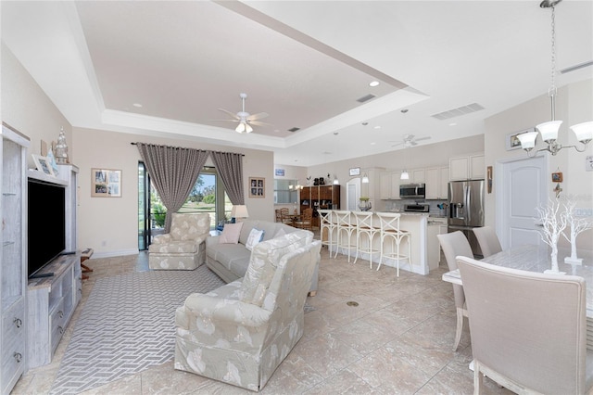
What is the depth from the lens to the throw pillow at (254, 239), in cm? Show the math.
Edge pixels: (258, 229), (250, 250)
Real span across the line of sight ~ 36.3 cm
Apparent span = sqrt((258 - 250)**2 + (250 - 229)**2) = 22 px
Focal length ~ 250 px
Distance from the camera = focal length * real span / apparent span = 250 * 36.3 / 22 = 412.5 cm
